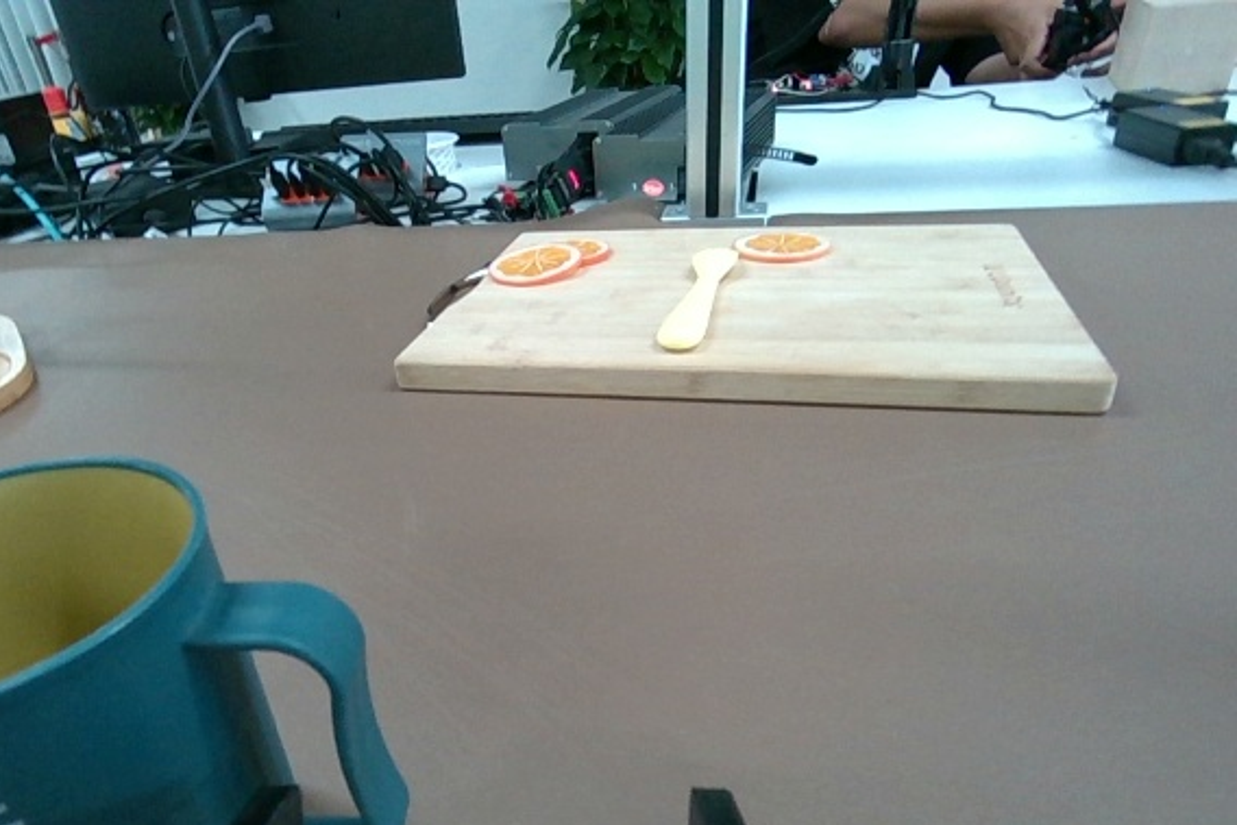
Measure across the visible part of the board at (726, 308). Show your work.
Real span ≈ 35.7 cm
Edges: (438, 298), (1078, 321)
Span in the image = √((1078 − 438)² + (321 − 298)²) = 640 px
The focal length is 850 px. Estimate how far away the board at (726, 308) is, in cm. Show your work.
Depth = focal length × real span ÷ span in the image = 850 × 35.7 ÷ 640 = 47.4 cm
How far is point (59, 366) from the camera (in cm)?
52.1
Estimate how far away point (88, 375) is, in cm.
50.5
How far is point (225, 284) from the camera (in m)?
0.640
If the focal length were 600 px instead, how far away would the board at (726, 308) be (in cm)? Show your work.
Depth = focal length × real span ÷ span in the image = 600 × 35.7 ÷ 640 = 33.5 cm
